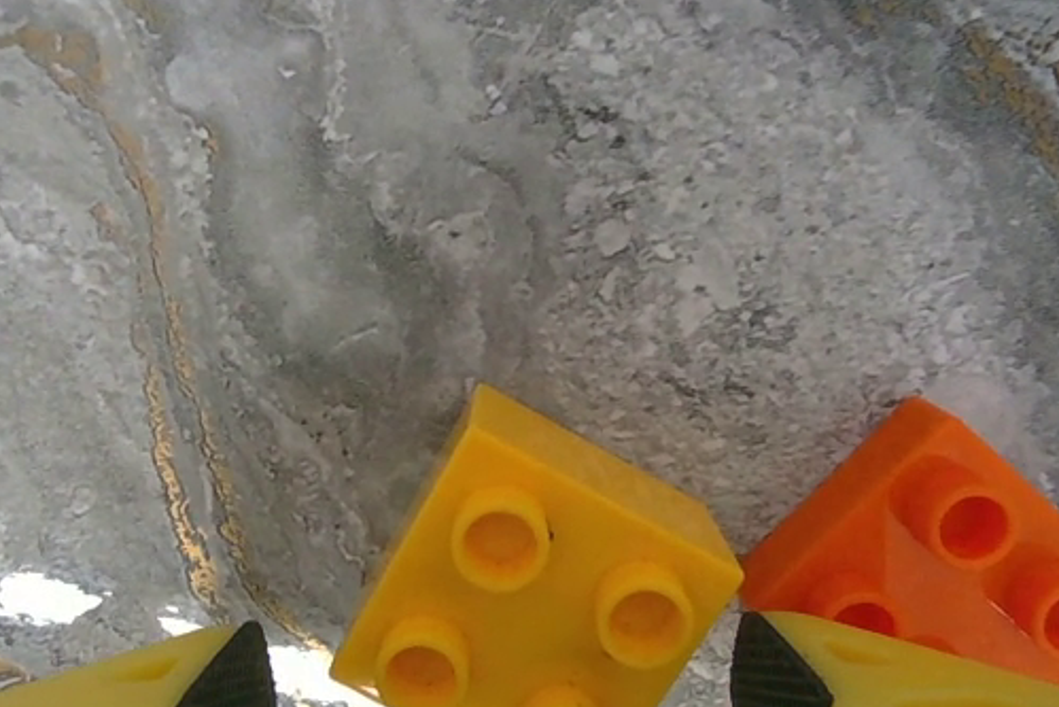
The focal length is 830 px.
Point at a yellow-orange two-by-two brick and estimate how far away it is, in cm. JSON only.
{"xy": [535, 614], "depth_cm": 8.3}
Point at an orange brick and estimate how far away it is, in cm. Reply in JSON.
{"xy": [966, 538], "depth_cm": 8.8}
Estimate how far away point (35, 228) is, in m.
0.098
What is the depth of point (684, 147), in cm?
9.3
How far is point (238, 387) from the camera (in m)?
0.100
